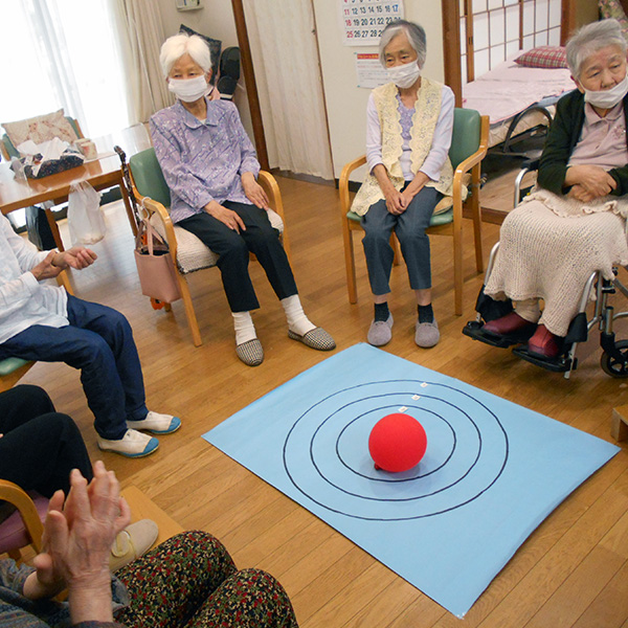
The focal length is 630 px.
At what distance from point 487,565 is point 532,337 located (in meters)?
0.87

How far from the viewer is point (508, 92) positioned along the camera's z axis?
4.52 m

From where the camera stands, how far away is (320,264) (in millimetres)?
3496

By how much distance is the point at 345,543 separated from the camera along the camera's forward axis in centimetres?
174

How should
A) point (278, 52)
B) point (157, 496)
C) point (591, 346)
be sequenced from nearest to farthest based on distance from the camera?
point (157, 496) < point (591, 346) < point (278, 52)

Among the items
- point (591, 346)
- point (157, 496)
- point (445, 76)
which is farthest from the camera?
point (445, 76)

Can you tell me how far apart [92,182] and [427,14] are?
199 centimetres

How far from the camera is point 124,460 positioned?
2201 mm

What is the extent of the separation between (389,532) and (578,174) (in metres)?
1.37

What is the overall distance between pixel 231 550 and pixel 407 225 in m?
1.45

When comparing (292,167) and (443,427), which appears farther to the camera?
(292,167)

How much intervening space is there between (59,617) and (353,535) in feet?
2.88

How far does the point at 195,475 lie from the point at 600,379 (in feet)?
4.71

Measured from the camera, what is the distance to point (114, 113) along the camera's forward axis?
17.7ft

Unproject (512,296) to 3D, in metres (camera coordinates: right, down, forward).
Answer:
(0.69, -0.06, 2.21)

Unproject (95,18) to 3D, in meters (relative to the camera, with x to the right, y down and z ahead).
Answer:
(-1.77, -2.39, 5.12)

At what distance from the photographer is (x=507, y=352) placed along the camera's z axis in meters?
2.48

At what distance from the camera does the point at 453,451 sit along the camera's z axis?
1.99 metres

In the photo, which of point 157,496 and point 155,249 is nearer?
point 157,496

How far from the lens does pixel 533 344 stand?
7.09 ft

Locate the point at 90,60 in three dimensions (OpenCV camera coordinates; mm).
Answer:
(-1824, -2071, 5160)

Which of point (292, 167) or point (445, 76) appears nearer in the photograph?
point (445, 76)

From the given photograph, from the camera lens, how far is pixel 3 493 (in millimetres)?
1343
